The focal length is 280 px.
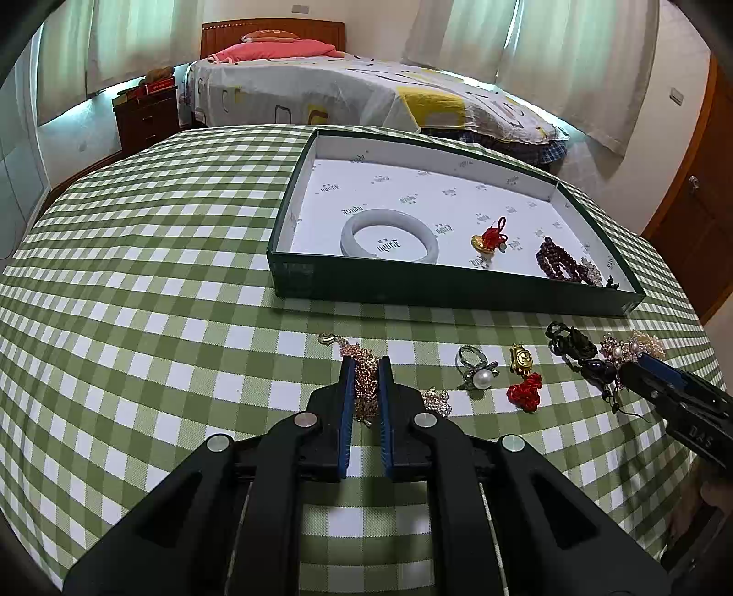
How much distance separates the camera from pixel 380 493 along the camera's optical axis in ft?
0.326

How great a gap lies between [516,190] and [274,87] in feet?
2.441

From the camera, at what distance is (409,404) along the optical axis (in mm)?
85

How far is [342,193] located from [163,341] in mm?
187

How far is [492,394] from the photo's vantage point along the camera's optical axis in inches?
5.38

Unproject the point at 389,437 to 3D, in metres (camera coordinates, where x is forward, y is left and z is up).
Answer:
(0.071, -0.006, -0.039)

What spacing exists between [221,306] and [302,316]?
4.9cm

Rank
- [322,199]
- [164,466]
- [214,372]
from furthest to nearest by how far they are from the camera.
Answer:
[322,199] → [214,372] → [164,466]

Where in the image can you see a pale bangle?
[390, 235]

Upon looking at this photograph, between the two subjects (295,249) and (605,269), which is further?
(605,269)

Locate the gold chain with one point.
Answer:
(364, 367)

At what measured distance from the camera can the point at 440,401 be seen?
13.1 cm

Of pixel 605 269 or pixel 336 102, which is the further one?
pixel 336 102

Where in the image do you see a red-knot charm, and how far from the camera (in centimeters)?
(493, 236), 21.0 centimeters

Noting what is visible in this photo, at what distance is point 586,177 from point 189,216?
1.874 m

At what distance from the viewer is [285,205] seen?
16.7 centimetres

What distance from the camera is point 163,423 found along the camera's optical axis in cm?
9.9

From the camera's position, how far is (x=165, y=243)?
17.5 centimetres

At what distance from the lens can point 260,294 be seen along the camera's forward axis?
0.520ft

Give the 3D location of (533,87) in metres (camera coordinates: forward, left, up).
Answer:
(1.082, -0.969, 1.207)
